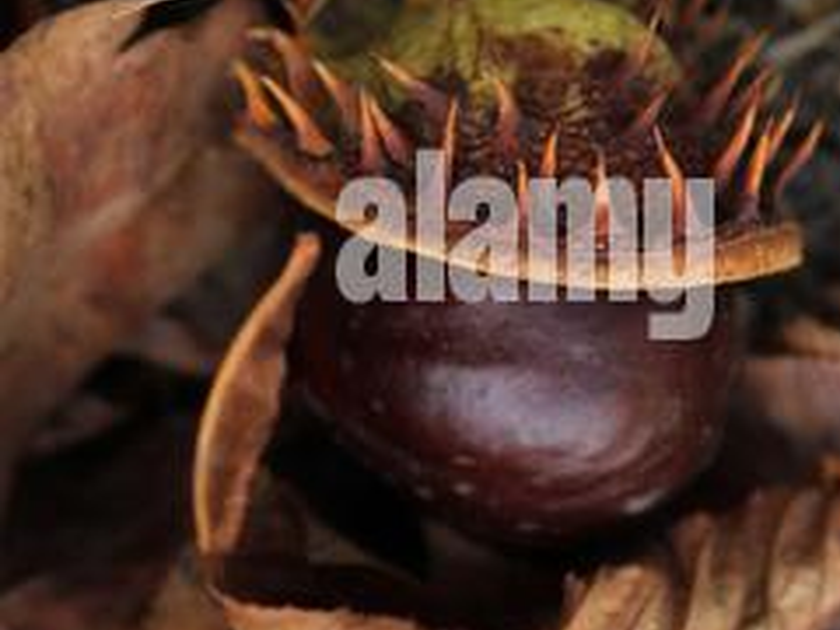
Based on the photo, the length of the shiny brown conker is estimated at 0.035 metres.
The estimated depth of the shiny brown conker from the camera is 0.247 metres.
